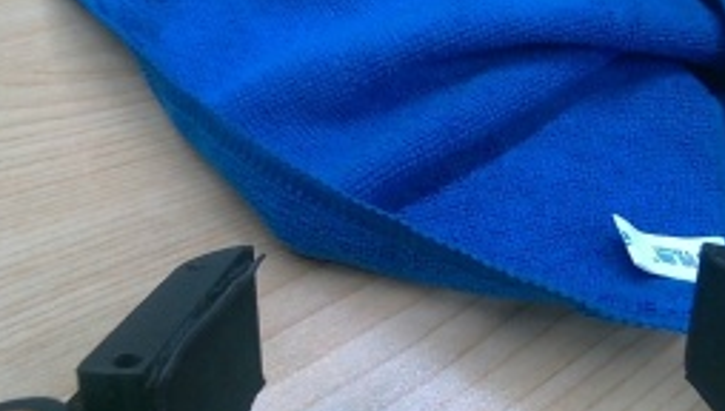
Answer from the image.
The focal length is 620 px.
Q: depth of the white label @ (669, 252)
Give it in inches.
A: 6.2 inches
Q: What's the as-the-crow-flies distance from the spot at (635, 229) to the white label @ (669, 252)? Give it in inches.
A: 0.4 inches
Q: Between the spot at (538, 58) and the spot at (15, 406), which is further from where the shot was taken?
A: the spot at (538, 58)
